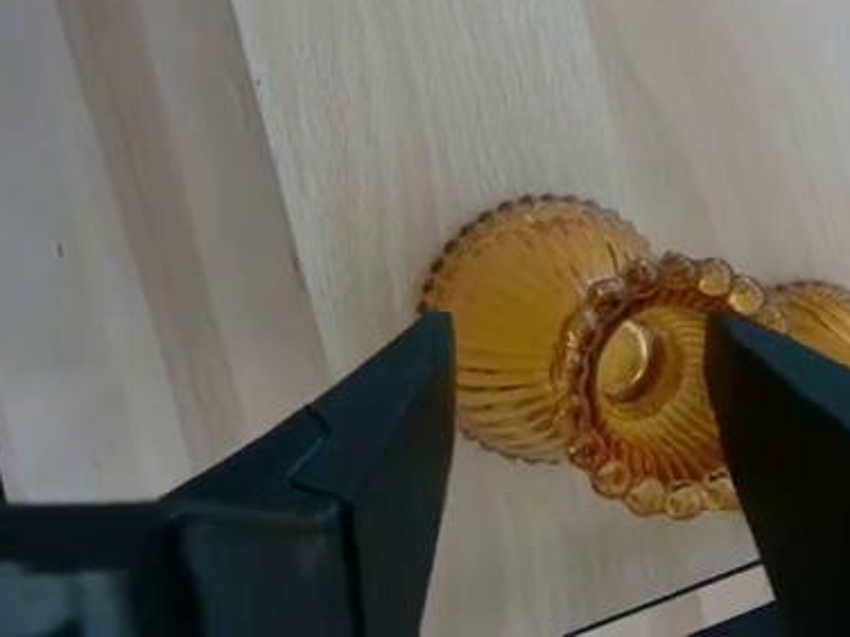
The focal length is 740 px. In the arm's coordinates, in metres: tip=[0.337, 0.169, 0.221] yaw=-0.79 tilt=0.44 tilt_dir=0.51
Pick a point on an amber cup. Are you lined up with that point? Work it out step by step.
Amber cup: pixel (634, 380)
Going straight down, the gripper lands at: (541, 321)
Offset right in the image ≈ 0.016 m
Offset up in the image ≈ -0.010 m
Image right, in the arm's axes = (cos(yaw), sin(yaw)) = (cos(-0.79), sin(-0.79)) = (0.704, -0.710)
Image up, in the arm's axes = (-sin(yaw), cos(yaw)) = (0.710, 0.704)
Move = offset right * image right + offset up * image up = 0.016 * (0.704, -0.710) + (-0.010) * (0.710, 0.704) = (0.004, -0.018) m
New position = tip + move = (0.337, 0.169) + (0.004, -0.018) = (0.341, 0.151) m
Length of the move = sqrt(0.004^2 + (-0.018)^2) = 0.018 m
Lined up (within 0.02 m)? 0.018 < 0.02, so yes
